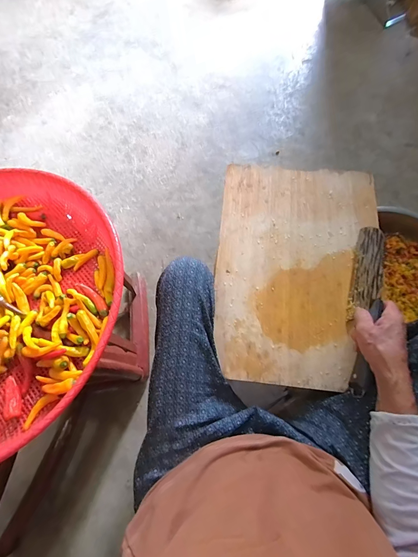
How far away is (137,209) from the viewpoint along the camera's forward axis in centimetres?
100.7

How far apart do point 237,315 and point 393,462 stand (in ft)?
0.949

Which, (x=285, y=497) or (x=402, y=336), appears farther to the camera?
(x=402, y=336)

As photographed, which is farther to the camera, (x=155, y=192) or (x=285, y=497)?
(x=155, y=192)

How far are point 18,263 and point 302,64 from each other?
4.536 feet

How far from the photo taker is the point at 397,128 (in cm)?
106.3

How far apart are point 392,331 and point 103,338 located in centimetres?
38.6

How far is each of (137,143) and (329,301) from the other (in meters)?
0.936

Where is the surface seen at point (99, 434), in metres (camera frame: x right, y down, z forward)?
(-0.295, 0.420, 0.791)

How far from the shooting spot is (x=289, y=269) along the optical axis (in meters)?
0.558

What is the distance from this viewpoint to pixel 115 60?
1287 mm

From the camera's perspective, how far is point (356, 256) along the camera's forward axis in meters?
0.556

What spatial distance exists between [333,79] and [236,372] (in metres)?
1.340

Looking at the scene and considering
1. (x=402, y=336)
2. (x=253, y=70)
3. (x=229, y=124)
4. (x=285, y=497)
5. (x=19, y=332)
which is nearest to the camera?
(x=285, y=497)

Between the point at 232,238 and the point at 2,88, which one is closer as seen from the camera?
the point at 232,238

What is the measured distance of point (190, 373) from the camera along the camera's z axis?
449mm

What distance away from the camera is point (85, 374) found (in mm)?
373

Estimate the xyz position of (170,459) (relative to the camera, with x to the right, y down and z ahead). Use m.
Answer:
(-0.057, 0.269, 0.437)

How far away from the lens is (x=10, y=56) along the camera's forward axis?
1.353m

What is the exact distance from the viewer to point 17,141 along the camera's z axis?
45.48 inches

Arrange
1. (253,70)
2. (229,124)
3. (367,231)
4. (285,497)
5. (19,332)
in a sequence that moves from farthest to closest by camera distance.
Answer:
(253,70), (229,124), (367,231), (19,332), (285,497)

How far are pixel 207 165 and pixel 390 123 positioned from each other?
695mm

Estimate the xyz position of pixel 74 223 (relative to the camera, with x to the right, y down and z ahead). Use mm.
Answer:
(-246, -100, 535)
